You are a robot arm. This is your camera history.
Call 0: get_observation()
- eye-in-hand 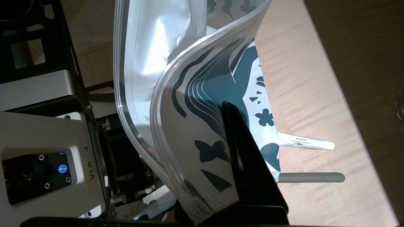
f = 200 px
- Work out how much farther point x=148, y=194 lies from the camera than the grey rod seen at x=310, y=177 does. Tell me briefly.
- With the grey rod seen at x=310, y=177 set to zero depth, point x=148, y=194 sits at 0.505m.
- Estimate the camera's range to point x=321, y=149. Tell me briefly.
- From the lens, point x=321, y=149 is about 0.243m away.
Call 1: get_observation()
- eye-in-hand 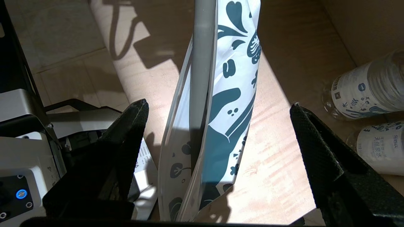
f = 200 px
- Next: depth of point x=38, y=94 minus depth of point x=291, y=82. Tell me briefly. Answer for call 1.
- The front-to-back separation from point x=291, y=82 back to point x=38, y=94 is 0.097m.
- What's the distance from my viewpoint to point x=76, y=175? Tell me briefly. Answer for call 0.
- Point x=76, y=175 appears at a camera distance of 0.338m.
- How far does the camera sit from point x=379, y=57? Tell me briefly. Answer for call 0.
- In camera coordinates, point x=379, y=57 has a depth of 0.259m.
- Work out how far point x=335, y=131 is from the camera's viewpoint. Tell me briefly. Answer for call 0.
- Point x=335, y=131 is at a depth of 0.246m.
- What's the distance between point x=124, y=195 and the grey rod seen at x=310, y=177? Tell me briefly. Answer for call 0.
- The Euclidean distance from point x=124, y=195 to the grey rod seen at x=310, y=177 measures 0.729m.
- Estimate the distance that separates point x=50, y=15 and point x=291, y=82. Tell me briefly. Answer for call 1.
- The distance of point x=50, y=15 from point x=291, y=82 is about 1.260m.
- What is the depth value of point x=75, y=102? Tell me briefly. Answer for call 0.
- Point x=75, y=102 is at a depth of 0.390m.
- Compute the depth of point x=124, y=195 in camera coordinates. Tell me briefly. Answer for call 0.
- The range from the camera to point x=124, y=195 is 0.775m.
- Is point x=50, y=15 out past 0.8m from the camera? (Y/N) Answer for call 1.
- Y
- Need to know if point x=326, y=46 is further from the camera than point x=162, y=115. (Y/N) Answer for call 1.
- Y
